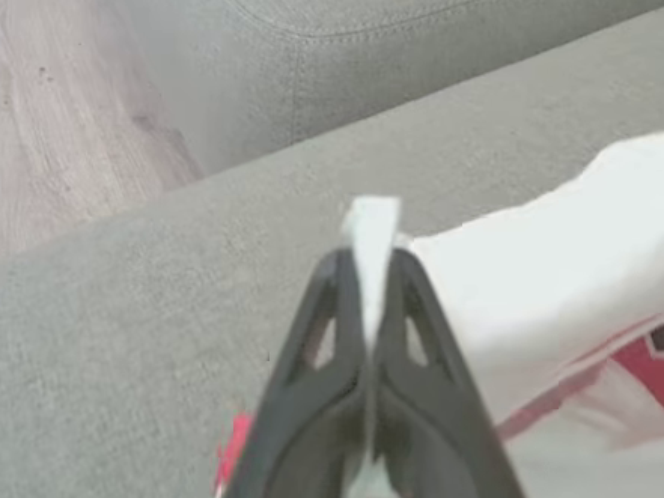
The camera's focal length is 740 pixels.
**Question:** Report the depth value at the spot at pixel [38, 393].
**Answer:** About 261 millimeters from the camera.

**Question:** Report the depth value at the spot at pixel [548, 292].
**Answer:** About 126 millimeters from the camera.

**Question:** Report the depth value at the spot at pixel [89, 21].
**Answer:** About 1146 millimeters from the camera.

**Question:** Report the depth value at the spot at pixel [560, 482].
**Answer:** About 199 millimeters from the camera.

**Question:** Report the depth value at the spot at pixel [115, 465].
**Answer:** About 237 millimeters from the camera.

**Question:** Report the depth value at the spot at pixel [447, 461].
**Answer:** About 72 millimeters from the camera.

